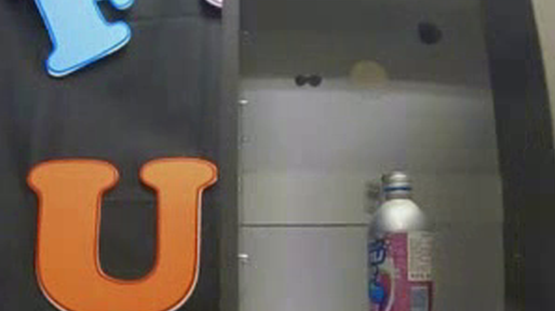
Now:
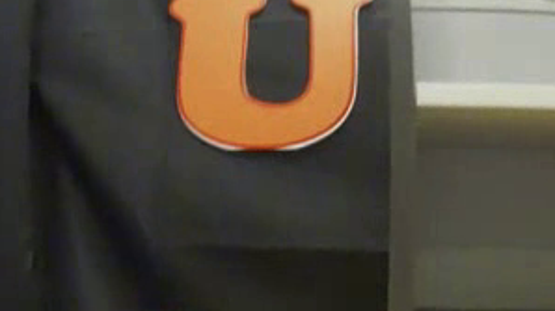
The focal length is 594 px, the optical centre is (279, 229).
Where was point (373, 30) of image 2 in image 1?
[214, 212]
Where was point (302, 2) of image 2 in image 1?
[151, 181]
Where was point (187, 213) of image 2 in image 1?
out of view
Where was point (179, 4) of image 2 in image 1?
[37, 176]
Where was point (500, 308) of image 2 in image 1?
out of view
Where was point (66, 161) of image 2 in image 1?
out of view
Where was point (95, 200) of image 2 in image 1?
out of view
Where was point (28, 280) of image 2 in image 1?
out of view
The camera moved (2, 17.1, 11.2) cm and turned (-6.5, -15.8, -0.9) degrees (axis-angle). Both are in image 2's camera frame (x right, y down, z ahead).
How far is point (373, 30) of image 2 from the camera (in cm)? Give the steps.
Same point in image 1: (214, 212)
Lens distortion: too large to triangulate
Estimated depth ≈ 73.3 cm
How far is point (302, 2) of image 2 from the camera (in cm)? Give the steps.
Same point in image 1: (151, 181)
Lens distortion: too large to triangulate
Estimated depth ≈ 75.9 cm
